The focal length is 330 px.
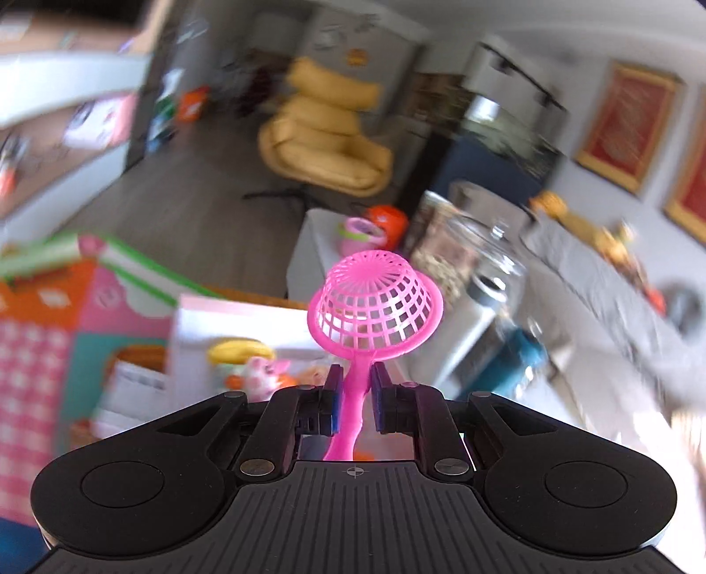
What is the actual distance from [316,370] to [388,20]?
5.37m

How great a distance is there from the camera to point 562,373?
1088 mm

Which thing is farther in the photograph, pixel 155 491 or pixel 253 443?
pixel 253 443

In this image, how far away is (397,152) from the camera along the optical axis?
353.5 cm

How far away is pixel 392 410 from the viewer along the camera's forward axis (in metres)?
0.10

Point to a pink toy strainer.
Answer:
[375, 305]

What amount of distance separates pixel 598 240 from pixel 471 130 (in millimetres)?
1081

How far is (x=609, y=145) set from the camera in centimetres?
165.5

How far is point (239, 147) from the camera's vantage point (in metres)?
2.82

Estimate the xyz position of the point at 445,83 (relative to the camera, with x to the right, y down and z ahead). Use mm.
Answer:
(1110, -2506, 3295)

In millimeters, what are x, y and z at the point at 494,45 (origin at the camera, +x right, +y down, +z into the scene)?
(1523, -2664, 2590)

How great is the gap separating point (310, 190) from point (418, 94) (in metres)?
2.91

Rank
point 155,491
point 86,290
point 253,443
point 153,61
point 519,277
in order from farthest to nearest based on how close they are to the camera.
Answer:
point 153,61 → point 519,277 → point 86,290 → point 253,443 → point 155,491

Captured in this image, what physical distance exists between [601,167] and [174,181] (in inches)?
113.54

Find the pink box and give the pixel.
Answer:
(194, 318)

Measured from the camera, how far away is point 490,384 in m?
0.42

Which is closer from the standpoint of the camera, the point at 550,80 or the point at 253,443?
the point at 253,443

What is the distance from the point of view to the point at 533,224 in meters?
1.99

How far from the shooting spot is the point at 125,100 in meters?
1.17
